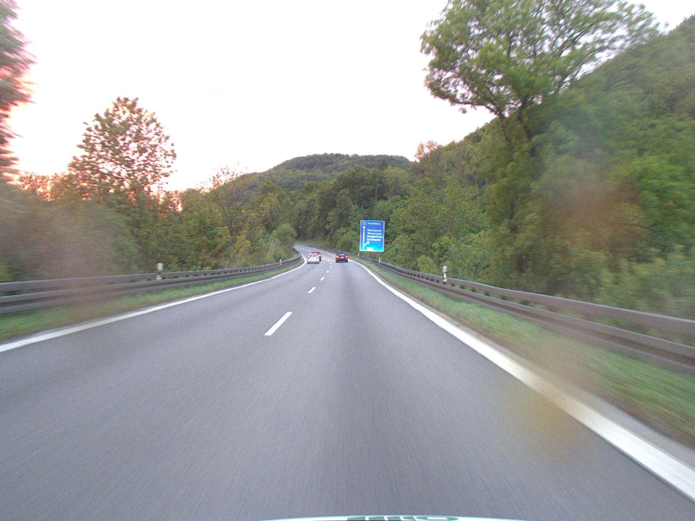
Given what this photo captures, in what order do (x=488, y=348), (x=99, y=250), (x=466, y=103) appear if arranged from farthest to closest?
(x=466, y=103) → (x=99, y=250) → (x=488, y=348)

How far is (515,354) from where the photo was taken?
37.5 ft

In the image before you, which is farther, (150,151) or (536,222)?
(150,151)

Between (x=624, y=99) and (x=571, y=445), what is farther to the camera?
(x=624, y=99)

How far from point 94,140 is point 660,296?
114 ft

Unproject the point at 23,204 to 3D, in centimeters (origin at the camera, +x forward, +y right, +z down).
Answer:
(2246, -1024, -168)

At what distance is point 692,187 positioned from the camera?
31094mm

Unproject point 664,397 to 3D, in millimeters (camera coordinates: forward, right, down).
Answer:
(6787, 3097, 1281)

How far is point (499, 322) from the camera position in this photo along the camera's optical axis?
14.3 meters

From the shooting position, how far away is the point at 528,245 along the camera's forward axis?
1331 inches

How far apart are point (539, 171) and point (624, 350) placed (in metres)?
25.9

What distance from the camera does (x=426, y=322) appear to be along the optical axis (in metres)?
17.4

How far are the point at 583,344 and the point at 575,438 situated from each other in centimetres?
408

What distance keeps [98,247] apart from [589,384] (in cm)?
2324

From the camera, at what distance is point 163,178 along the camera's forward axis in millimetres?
46559

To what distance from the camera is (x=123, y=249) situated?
32062mm

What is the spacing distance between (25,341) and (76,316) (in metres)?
3.95

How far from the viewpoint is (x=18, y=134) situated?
19.4 metres

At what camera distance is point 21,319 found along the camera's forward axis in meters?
13.7

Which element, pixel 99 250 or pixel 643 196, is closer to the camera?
pixel 99 250

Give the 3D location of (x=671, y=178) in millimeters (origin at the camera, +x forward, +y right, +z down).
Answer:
(30975, 14492, -3509)

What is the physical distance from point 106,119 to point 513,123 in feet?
88.1

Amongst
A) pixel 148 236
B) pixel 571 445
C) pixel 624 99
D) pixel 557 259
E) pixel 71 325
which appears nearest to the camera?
pixel 571 445
